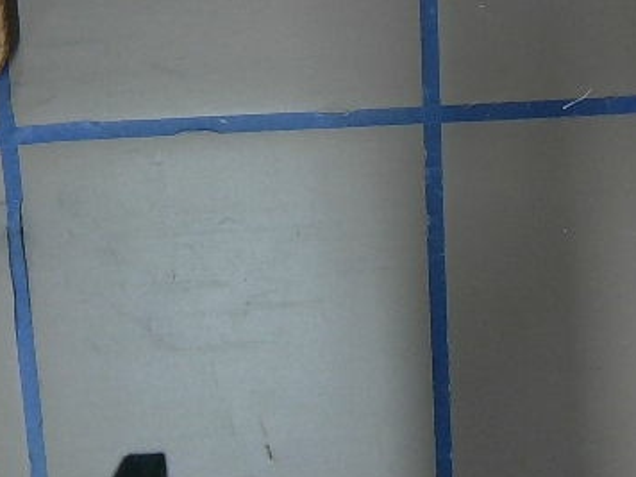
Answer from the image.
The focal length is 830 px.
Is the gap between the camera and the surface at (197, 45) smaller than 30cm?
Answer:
nope
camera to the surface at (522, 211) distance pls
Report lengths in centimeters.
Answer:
~46.5cm
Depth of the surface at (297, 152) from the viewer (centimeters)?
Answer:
~46.6cm
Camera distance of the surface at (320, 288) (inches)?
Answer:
~18.9in
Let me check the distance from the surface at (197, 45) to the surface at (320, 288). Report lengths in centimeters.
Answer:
~15.4cm
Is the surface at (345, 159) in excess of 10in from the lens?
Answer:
yep
